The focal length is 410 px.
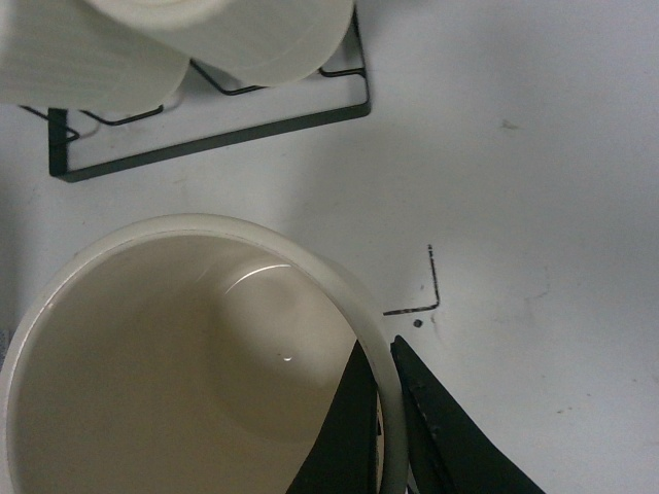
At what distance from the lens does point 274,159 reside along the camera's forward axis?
262 mm

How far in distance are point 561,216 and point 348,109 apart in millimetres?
135

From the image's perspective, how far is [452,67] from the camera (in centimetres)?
24.7

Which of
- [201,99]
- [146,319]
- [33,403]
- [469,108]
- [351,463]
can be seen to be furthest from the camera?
[201,99]

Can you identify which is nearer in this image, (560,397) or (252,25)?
(252,25)

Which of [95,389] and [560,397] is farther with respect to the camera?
[560,397]

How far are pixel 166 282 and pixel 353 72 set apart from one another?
0.186m

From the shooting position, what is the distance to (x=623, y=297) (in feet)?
0.685

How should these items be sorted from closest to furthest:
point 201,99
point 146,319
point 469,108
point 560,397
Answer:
1. point 146,319
2. point 560,397
3. point 469,108
4. point 201,99

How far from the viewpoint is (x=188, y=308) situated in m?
0.149

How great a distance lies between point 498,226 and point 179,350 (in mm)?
175

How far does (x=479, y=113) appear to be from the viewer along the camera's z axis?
9.41 inches

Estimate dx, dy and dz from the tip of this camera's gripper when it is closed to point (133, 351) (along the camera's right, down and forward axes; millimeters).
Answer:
(-69, 8, 26)

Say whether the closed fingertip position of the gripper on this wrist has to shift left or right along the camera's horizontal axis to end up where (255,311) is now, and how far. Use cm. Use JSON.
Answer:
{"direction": "left", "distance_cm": 3.7}

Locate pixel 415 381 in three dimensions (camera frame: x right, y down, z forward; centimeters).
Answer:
(1.7, 2.5, 7.9)

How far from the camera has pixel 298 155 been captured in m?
0.259

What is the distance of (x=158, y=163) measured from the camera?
28.0 centimetres

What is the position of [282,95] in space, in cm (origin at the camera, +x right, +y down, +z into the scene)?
(-3.0, -10.0, 26.2)

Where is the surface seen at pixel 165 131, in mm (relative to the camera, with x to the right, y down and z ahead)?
(-112, -82, 277)

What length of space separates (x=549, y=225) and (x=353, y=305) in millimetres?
183

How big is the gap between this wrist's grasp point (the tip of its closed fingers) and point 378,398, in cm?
2.1

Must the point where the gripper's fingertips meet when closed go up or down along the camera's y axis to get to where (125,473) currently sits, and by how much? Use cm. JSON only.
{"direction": "down", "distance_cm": 4.0}

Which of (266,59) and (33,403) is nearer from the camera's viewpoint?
(33,403)

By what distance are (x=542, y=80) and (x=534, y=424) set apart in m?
0.190

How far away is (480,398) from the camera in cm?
21.5

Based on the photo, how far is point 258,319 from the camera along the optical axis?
161 mm

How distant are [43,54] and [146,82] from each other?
5.3cm
